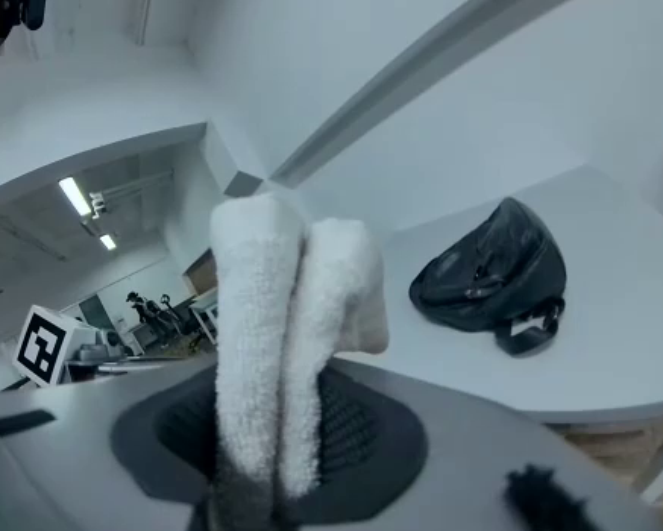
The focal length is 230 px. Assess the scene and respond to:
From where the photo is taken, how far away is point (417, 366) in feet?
1.353

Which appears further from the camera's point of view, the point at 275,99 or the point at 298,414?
the point at 275,99

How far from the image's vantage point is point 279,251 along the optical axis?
0.083 m

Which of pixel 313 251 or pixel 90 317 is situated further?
pixel 90 317

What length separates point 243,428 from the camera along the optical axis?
6.9 centimetres

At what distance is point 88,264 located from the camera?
364.5 centimetres

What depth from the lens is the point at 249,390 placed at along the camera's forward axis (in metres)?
0.066

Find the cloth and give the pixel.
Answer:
(276, 367)

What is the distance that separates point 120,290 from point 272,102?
5.682 m

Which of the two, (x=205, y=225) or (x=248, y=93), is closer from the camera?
(x=248, y=93)

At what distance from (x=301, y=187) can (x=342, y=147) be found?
0.479m

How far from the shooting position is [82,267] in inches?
139.30

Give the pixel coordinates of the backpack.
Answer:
(489, 267)

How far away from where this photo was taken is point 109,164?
216.3cm

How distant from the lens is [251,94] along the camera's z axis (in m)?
1.250

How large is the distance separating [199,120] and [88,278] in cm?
556.6

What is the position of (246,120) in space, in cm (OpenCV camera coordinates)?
(-58.7, -107.6, 140.3)

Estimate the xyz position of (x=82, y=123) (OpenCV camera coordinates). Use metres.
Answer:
(-1.581, -0.919, 0.751)

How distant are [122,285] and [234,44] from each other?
565.6 cm
